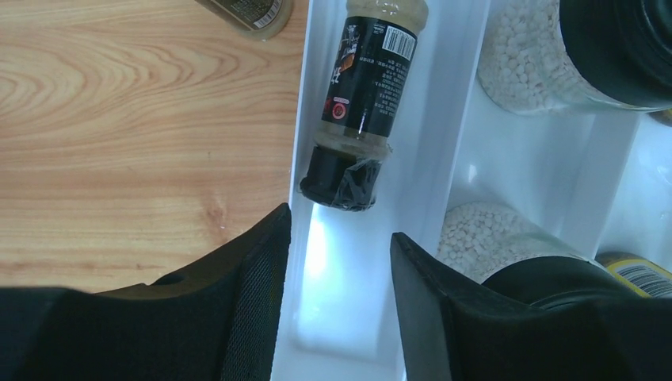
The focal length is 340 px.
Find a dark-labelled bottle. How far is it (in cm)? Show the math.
Position in the image: (360, 88)
Endpoints: (328, 90), (397, 109)
Span in the image = √((397 - 328)² + (109 - 90)²) = 72 px
True span ≈ 3.5 cm
Depth = focal length · true span / span in the image = 340 · 3.5 / 72 = 16.5 cm
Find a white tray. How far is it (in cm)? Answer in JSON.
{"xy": [329, 318], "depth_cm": 22.9}
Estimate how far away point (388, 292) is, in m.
0.22
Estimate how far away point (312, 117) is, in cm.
18.4
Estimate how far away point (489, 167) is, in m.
0.20
